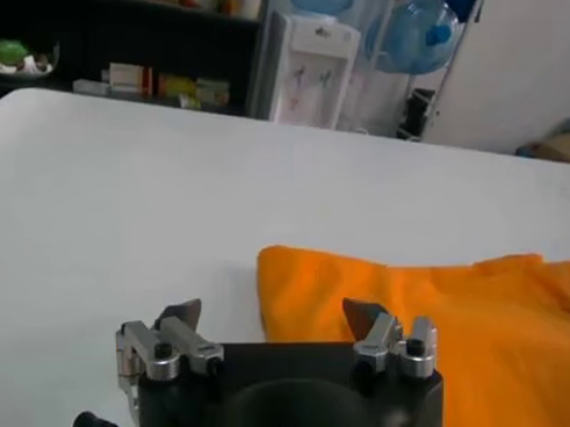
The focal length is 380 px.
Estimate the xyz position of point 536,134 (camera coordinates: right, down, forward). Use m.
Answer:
(1.450, -0.458, 2.292)

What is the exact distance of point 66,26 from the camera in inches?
61.64

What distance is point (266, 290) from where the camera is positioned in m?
0.258

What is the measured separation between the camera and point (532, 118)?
2.232 metres

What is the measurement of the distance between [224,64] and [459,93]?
1243mm

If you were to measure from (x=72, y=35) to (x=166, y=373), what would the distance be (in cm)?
188.1

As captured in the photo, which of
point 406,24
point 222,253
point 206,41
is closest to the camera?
point 222,253

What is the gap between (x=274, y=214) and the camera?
390 millimetres

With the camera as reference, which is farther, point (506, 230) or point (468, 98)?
point (468, 98)

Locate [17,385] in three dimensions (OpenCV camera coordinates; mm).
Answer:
(-141, 91, 190)

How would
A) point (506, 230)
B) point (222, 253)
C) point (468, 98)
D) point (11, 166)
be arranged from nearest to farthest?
point (222, 253) < point (11, 166) < point (506, 230) < point (468, 98)

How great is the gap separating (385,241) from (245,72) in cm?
156.9

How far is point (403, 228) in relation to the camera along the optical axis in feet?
1.375

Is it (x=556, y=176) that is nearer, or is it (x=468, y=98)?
(x=556, y=176)

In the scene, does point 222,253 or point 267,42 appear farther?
point 267,42

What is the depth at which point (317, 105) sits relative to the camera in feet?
5.283

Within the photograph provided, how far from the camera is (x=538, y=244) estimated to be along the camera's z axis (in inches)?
17.84

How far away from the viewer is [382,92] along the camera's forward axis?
2013 millimetres

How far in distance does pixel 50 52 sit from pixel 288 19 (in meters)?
1.064

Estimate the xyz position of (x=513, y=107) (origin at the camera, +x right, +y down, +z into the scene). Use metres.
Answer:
(1.250, -0.581, 2.172)

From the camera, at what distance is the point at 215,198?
390 mm

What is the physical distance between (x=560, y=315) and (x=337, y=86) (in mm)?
1394
